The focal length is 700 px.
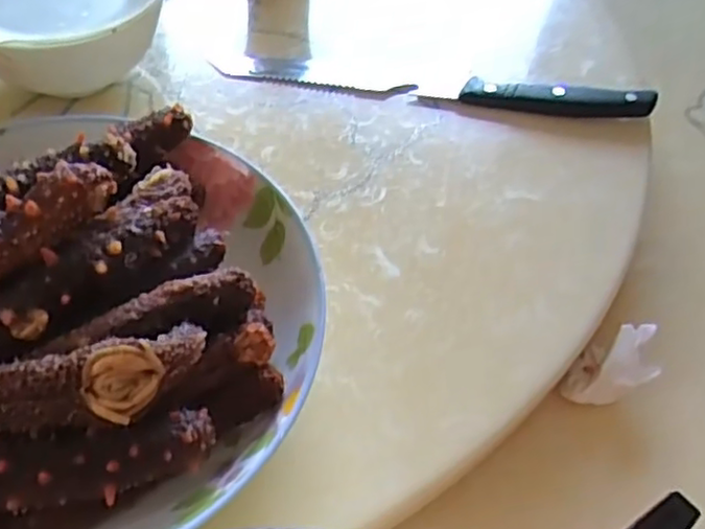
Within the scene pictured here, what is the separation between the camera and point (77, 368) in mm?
200

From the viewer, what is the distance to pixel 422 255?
0.321 meters

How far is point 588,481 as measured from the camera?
11.82 inches

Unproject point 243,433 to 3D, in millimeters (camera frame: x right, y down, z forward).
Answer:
(-38, 59, 243)

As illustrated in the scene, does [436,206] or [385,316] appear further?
[436,206]

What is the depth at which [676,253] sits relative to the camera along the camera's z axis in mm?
388

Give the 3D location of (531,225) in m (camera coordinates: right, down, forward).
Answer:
(0.085, -0.019, 0.339)

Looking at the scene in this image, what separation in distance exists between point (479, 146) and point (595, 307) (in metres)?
0.107

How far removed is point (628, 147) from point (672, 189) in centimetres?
5.7

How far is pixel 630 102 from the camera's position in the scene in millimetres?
383

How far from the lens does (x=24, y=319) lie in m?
0.214

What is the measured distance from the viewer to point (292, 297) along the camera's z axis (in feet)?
0.879

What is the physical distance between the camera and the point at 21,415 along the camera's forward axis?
19.8 cm

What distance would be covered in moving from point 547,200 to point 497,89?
0.075 m

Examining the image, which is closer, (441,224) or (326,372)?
(326,372)

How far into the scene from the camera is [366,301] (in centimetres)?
30.3

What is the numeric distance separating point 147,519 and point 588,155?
0.276m

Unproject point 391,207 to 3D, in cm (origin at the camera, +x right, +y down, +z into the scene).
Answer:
(1.8, -2.7, 33.7)

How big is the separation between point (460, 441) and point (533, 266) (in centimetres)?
9.7

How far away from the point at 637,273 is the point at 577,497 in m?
0.143

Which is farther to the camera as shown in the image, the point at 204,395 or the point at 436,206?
the point at 436,206

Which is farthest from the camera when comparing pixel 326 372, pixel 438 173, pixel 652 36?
pixel 652 36

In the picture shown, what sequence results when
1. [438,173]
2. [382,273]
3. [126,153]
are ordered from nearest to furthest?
[126,153], [382,273], [438,173]
